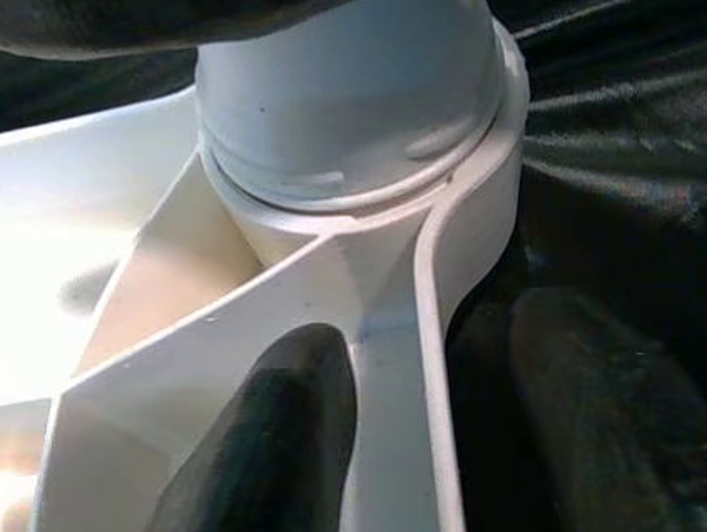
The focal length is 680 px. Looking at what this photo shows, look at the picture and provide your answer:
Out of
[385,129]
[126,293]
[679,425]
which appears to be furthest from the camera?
[126,293]

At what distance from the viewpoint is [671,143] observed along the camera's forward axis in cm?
14.6

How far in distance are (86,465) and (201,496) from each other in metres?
0.07

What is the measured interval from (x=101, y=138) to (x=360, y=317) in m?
0.09

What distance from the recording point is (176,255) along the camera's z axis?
156 mm

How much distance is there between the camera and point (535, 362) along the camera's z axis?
86 mm

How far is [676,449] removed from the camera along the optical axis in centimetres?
6.1

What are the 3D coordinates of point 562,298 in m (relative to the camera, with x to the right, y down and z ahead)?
(0.029, 0.004, 0.093)

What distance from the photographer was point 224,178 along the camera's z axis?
123 millimetres

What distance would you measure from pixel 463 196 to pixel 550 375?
4.4cm

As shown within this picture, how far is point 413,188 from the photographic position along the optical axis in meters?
0.11

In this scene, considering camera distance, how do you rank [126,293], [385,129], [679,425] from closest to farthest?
[679,425]
[385,129]
[126,293]

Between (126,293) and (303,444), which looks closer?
(303,444)

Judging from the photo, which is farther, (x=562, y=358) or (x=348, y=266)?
(x=348, y=266)

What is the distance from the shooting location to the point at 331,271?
0.13m

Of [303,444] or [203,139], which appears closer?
[303,444]

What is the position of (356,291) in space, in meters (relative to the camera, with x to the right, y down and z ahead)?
(0.001, 0.005, 0.131)

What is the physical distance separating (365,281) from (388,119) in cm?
3.6

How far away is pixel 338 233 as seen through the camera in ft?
0.39

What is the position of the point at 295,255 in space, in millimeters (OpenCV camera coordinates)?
(-10, -2, 118)

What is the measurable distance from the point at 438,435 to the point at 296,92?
0.05 meters

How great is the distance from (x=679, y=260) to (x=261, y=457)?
0.10m

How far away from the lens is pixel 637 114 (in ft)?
0.50
